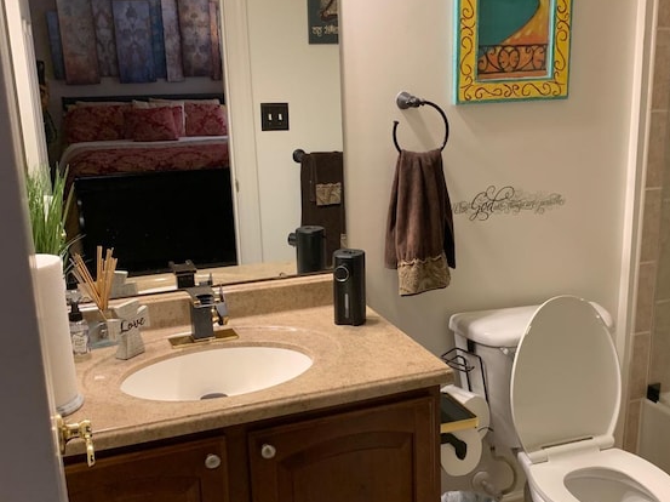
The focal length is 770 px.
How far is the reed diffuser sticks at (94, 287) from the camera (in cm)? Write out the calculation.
Edges: (112, 250), (100, 317)
Physical size ≈ 16.6 cm
Size in the image = √((112 − 100)² + (317 − 250)²) = 68 px
Distance from the camera = focal length × physical size / size in the image = 770 × 16.6 / 68 = 188.0 cm
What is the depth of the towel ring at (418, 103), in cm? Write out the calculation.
Edges: (398, 93), (398, 149)
Physical size ≈ 15.7 cm
Size in the image = 149 − 93 = 56 px
Distance from the camera = focal length × physical size / size in the image = 770 × 15.7 / 56 = 215.9 cm
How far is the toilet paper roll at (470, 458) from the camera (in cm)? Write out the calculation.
Edges: (459, 430), (459, 477)
Physical size ≈ 12.3 cm
Size in the image = 477 − 430 = 47 px
Distance from the camera = focal length × physical size / size in the image = 770 × 12.3 / 47 = 201.5 cm
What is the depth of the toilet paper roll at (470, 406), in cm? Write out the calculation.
Edges: (458, 386), (458, 436)
Physical size ≈ 13.4 cm
Size in the image = 436 − 386 = 50 px
Distance from the camera = focal length × physical size / size in the image = 770 × 13.4 / 50 = 206.4 cm
